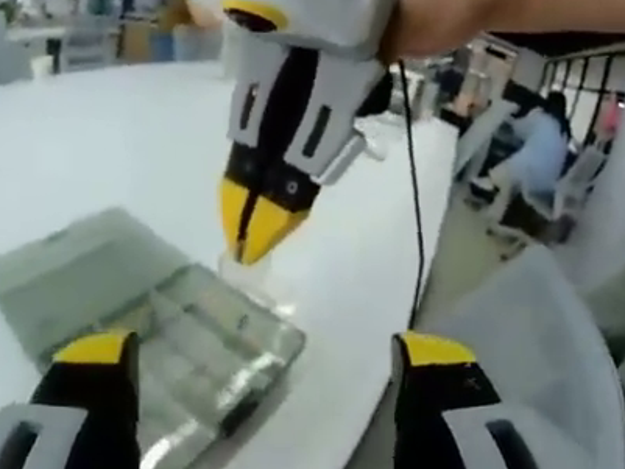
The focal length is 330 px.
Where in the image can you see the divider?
(242, 276)

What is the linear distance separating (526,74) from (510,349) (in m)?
5.496

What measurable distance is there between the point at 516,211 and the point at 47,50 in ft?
14.033

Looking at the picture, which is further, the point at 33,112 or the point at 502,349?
the point at 33,112

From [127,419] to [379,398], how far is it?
246mm

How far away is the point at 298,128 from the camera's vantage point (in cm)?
15.7

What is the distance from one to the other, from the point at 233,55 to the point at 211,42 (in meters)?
0.460

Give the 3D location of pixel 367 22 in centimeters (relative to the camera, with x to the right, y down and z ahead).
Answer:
(2.4, -8.0, 10.9)

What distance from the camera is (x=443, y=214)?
2.032ft

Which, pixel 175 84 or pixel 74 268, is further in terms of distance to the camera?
pixel 175 84

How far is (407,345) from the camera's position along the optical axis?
0.362ft

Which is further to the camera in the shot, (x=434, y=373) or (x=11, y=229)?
(x=11, y=229)

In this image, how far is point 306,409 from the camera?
0.794ft

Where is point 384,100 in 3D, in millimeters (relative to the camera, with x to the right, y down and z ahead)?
(38, -66, 156)

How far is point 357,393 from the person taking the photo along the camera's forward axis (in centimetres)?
26.6

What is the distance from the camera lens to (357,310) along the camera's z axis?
1.148 ft

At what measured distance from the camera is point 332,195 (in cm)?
54.8

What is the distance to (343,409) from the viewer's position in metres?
0.250

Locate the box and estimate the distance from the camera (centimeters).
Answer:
(214, 348), 21.6 centimeters
